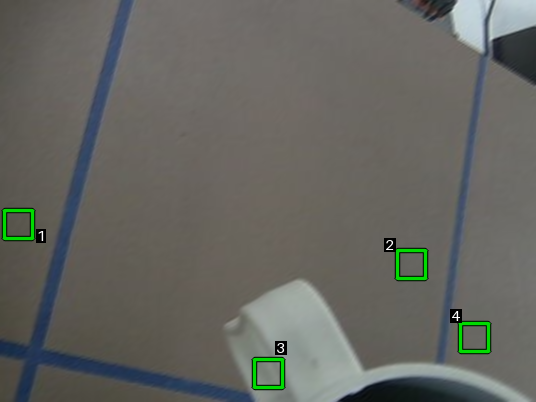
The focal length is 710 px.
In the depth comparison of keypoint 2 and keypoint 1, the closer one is keypoint 1.
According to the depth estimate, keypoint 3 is 21.2cm from the camera.
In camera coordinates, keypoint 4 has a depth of 73.4cm.
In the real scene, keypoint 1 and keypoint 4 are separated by 47.2cm, point to point.
